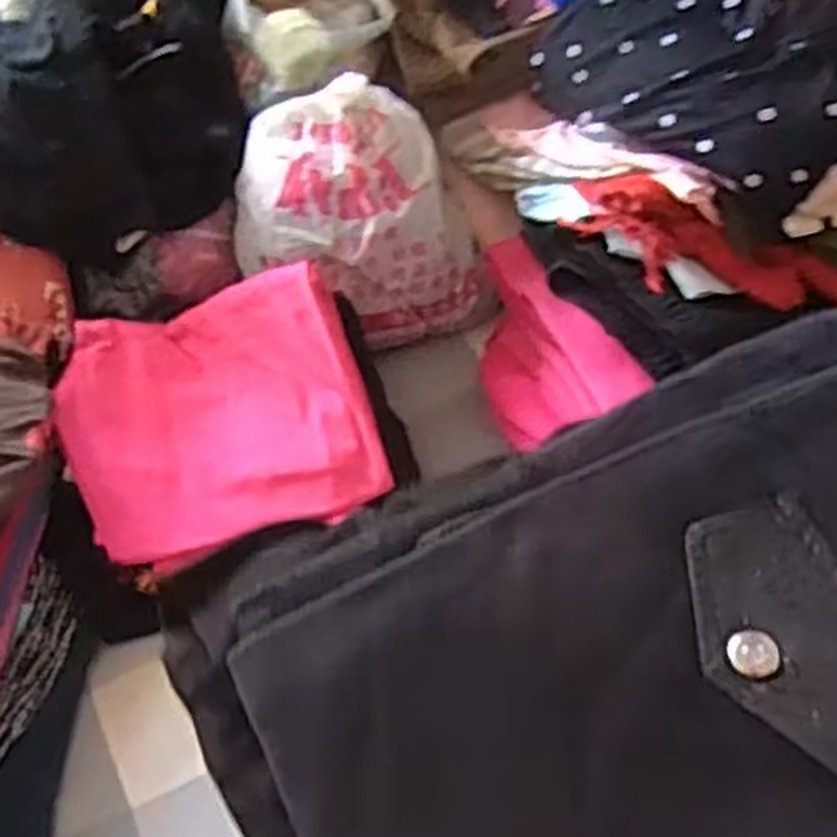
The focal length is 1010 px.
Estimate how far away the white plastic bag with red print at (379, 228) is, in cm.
86.7
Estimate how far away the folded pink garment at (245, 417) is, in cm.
81.4
